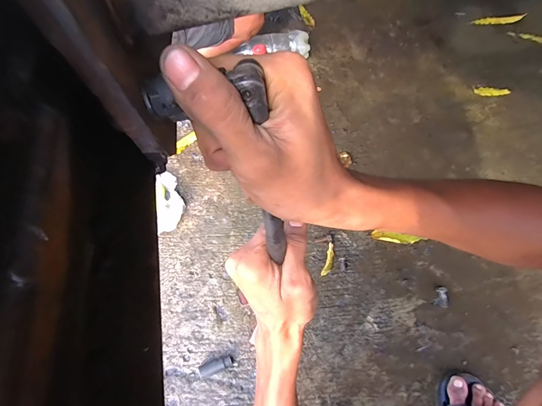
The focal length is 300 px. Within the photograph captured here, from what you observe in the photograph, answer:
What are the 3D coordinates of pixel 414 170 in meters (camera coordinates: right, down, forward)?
(0.403, -0.091, 0.856)

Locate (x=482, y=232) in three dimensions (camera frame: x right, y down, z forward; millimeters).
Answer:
(162, 23, 233)

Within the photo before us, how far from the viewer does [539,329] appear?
0.640 m

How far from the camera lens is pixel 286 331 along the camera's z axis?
0.899ft

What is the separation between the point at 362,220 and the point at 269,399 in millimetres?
197

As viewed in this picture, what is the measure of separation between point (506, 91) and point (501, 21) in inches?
14.89

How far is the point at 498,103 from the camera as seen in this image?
96.4 centimetres

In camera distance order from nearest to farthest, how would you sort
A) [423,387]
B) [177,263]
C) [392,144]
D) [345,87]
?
[423,387], [177,263], [392,144], [345,87]

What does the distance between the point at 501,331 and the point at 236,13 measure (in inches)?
31.56

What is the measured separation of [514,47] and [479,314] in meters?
1.042

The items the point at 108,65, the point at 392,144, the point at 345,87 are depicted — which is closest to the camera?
the point at 108,65

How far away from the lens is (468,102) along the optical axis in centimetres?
95.0

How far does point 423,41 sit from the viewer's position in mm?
1084

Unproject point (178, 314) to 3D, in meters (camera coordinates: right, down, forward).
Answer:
(-0.200, 0.240, 0.657)

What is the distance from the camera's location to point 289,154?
15.2 cm

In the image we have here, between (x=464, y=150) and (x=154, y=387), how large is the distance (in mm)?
984

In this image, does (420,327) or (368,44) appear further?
(368,44)

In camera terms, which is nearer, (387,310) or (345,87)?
(387,310)

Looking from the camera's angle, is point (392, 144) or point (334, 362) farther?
point (392, 144)

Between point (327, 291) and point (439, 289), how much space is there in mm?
252

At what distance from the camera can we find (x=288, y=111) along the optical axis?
0.498 feet

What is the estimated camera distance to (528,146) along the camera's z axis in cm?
87.3

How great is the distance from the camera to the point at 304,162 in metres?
0.155
